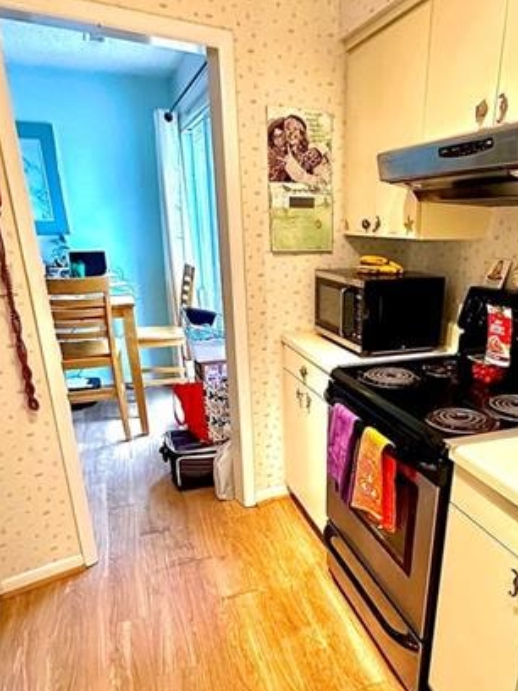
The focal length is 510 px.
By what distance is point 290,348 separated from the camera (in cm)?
242

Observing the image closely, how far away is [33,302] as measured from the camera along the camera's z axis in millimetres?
2077

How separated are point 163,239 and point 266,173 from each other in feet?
8.72

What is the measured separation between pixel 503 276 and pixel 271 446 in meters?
1.42

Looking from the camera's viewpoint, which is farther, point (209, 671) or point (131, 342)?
point (131, 342)

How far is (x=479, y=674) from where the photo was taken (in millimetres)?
1093

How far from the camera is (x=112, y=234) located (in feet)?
15.8

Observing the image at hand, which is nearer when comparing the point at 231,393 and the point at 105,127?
the point at 231,393

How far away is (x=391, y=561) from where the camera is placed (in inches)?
57.8

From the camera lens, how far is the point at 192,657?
168 cm

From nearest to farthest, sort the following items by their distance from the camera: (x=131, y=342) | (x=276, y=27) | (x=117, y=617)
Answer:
(x=117, y=617), (x=276, y=27), (x=131, y=342)

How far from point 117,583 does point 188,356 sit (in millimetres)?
1822

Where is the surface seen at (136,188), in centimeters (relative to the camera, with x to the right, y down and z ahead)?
(-101, -128, 484)

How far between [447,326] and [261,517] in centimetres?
134

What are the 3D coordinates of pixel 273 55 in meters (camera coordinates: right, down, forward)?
(0.09, -1.17, 2.35)

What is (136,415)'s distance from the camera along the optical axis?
13.7ft

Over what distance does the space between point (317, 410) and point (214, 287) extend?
7.90 feet

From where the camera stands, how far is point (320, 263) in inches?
101

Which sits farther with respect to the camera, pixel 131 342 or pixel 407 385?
pixel 131 342

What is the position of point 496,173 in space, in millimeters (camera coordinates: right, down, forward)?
(652, -452, 1397)

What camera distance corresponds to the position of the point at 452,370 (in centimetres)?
183

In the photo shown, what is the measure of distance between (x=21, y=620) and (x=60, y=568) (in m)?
0.28

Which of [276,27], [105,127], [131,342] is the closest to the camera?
[276,27]
